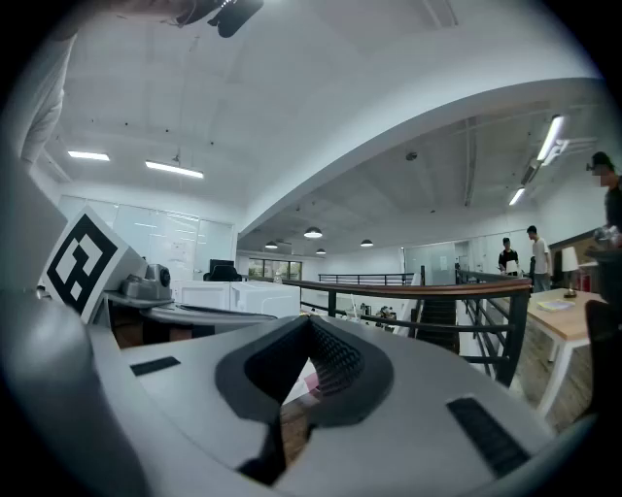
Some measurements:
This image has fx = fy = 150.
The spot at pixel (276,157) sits 242 centimeters from the camera.
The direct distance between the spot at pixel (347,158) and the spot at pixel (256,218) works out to 222 centimeters.
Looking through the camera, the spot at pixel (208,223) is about 337 centimeters away.
